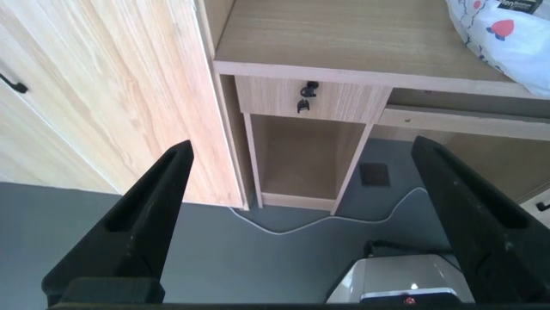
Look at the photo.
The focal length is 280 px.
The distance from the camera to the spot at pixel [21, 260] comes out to 102.7 cm.
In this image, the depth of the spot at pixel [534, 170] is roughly 79.7 cm.
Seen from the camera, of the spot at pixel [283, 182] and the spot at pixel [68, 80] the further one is the spot at pixel [283, 182].
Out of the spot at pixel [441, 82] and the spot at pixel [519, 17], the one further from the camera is the spot at pixel [441, 82].
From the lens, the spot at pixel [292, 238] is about 105.1 cm away.
